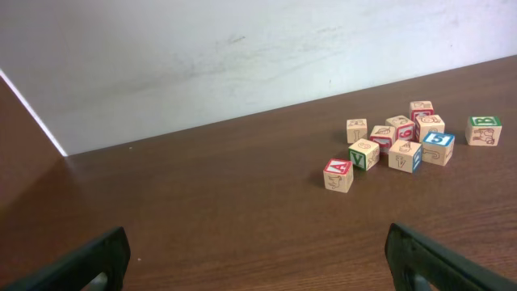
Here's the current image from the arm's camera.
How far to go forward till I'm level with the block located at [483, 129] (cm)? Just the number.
24.6
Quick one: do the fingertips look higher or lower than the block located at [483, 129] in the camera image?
lower
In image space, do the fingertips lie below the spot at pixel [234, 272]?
no
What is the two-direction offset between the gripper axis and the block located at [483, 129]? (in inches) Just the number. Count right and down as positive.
[11.6, 2.3]
